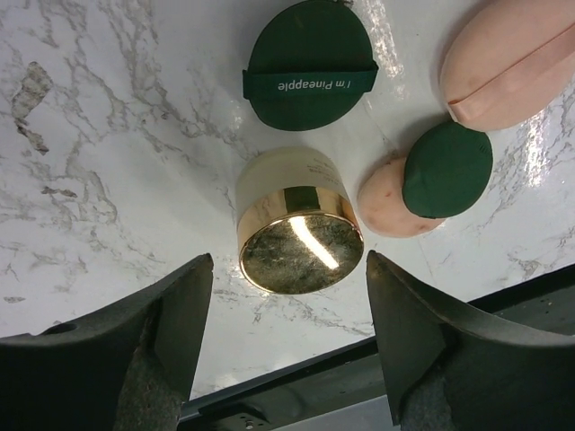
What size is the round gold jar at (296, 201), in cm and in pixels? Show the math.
True size ~ 7.0 cm
Opposite edges: (292, 147), (304, 293)
Size in pixels = sqrt((304 - 292)**2 + (293 - 147)**2) = 146 px
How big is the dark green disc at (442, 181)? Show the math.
True size ~ 4.7 cm
Opposite edges: (430, 217), (463, 126)
Size in pixels = sqrt((463 - 430)**2 + (217 - 126)**2) = 97 px
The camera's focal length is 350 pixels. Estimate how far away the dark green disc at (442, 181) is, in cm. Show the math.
Depth = focal length * true size / size in pixels = 350 * 4.7 / 97 = 17.0 cm
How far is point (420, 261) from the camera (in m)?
0.251
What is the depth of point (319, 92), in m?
0.138
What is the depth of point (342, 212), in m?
0.146
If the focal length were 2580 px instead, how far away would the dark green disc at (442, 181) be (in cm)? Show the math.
Depth = focal length * true size / size in pixels = 2580 * 4.7 / 97 = 125.0 cm
